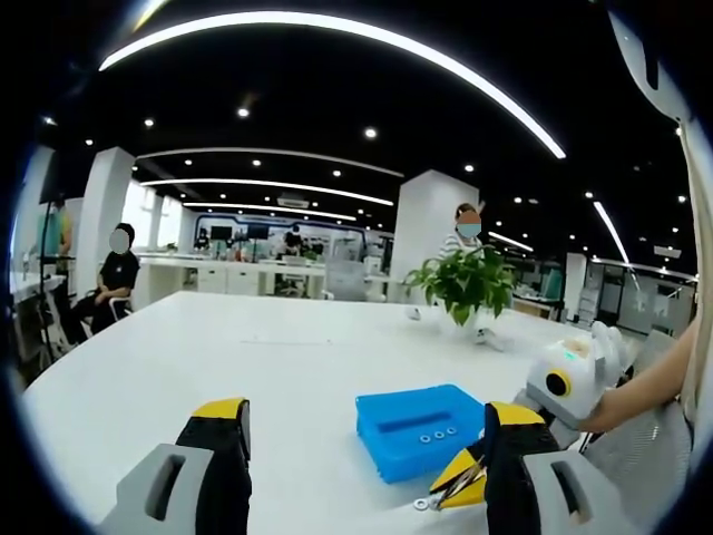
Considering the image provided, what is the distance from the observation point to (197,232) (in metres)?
4.750

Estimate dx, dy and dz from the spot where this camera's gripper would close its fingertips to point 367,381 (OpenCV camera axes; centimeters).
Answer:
(-0.7, 11.7, 31.6)

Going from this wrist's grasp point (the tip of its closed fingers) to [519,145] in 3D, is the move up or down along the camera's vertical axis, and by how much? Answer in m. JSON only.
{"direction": "up", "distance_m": 1.891}

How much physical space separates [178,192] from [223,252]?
2.279m

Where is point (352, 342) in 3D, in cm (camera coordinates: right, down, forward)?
(-4.5, 14.4, 64.1)

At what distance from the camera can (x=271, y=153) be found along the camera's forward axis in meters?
3.238

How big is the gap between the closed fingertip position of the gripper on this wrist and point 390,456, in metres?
0.124

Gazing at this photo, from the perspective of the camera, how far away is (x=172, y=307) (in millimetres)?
640

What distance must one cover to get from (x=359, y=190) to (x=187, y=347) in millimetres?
4923

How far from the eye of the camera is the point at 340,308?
1.056m

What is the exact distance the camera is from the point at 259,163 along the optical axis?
3.586 metres

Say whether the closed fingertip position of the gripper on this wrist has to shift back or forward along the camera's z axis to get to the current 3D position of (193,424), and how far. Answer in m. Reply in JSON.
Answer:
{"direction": "back", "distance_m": 0.053}

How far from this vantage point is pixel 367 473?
0.207 meters

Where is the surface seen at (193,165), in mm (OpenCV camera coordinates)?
(-3433, -2452, 3129)

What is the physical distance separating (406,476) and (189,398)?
323 mm

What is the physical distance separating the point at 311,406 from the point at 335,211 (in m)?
5.133

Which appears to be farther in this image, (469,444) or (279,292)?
(279,292)

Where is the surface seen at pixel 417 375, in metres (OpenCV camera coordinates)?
(0.104, 0.182, 0.480)

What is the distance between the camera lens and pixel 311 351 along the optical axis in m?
0.538

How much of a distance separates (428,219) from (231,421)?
3.305m

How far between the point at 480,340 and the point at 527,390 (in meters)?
0.600

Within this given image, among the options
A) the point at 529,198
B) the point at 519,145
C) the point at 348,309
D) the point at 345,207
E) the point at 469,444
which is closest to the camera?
the point at 469,444

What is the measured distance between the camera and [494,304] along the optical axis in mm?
700

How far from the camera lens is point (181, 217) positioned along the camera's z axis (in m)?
4.638

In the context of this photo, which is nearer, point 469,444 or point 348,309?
point 469,444

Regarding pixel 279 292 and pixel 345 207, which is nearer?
pixel 279 292

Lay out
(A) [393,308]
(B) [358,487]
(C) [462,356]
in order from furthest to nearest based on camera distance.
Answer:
1. (A) [393,308]
2. (C) [462,356]
3. (B) [358,487]
